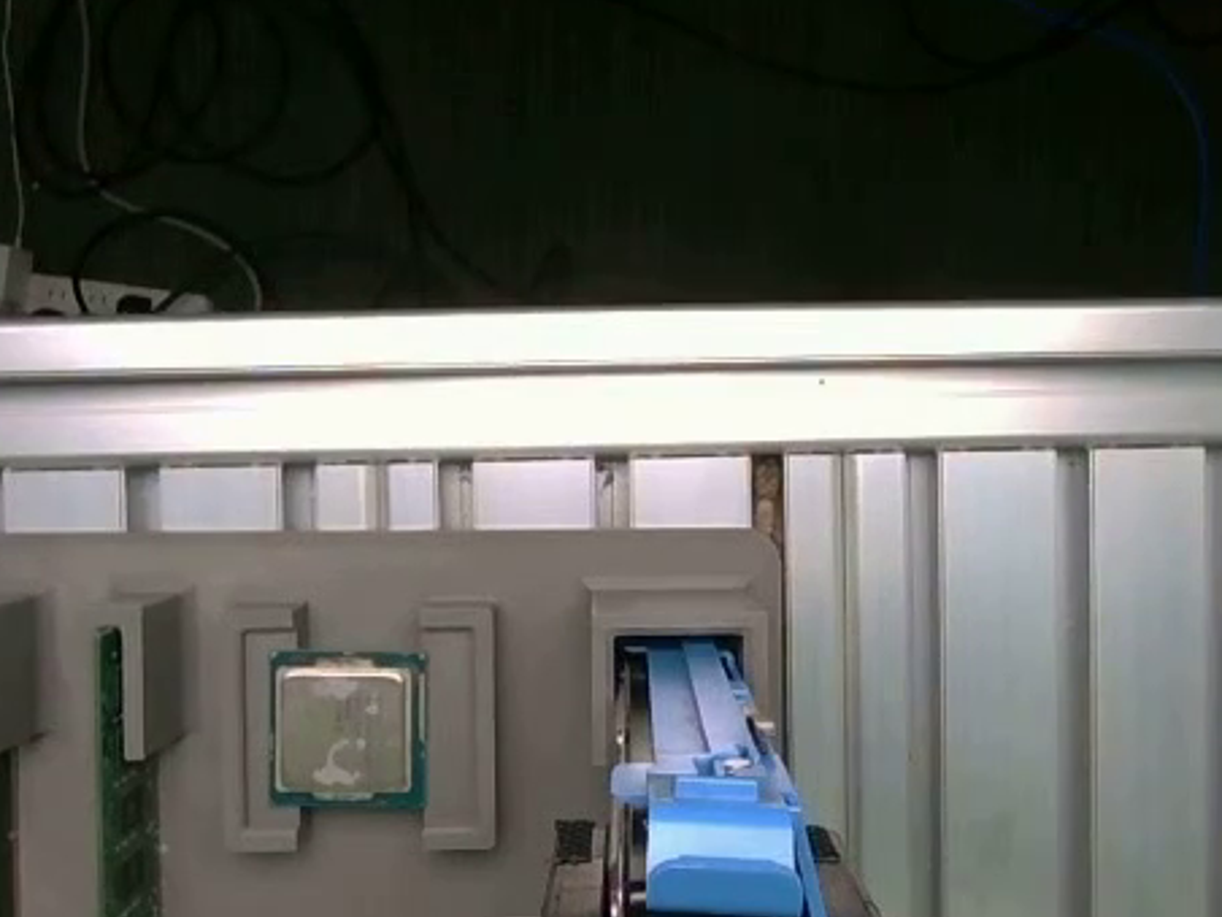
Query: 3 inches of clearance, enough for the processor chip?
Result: yep
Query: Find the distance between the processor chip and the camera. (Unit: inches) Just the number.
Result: 10.0
